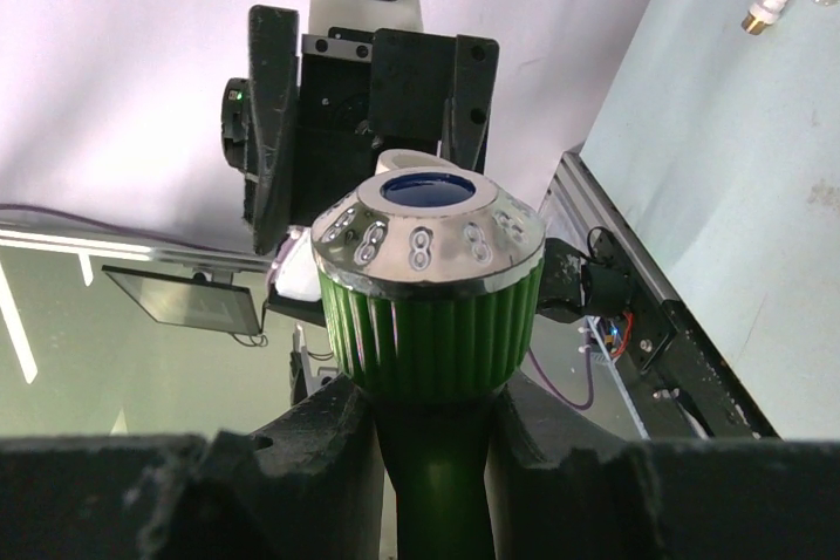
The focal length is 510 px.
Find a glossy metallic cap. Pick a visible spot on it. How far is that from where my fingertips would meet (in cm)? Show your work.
Where the fingertips would meet: at (432, 340), depth ≈ 14.9 cm
Glossy metallic cap: at (429, 237), depth ≈ 7.2 cm
Forward = object depth - fingertip depth = 7.2 - 14.9 = -7.7 cm
Right of the fingertips ≈ 0.0 cm
Down from the fingertips ≈ -2.4 cm
Total distance = √(forward² + right² + down²) = √((-7.7)² + 0.0² + (-2.4)²) = 8.1 cm
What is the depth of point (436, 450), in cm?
8.8
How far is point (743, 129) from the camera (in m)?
0.486
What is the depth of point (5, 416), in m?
1.404
